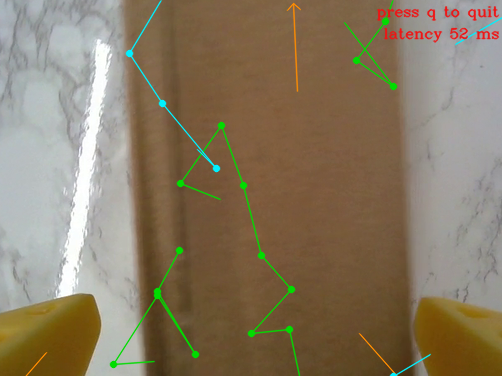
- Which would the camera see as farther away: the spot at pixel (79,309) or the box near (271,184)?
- The box near (271,184), I'd say.
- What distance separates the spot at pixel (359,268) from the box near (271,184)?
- About 8.1 centimeters.
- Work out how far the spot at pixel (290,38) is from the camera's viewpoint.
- Maybe 21.6 centimeters.
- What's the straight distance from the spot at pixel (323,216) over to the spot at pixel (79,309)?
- The distance is about 15.7 centimeters.
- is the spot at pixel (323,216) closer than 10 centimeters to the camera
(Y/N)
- N
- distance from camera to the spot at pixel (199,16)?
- Close to 21.0 centimeters.
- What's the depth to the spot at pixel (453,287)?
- The camera is 23.5 centimeters from the spot at pixel (453,287).
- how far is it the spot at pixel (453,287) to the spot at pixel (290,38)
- About 21.1 centimeters, straight-line.
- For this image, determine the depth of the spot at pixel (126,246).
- Around 22.0 centimeters.
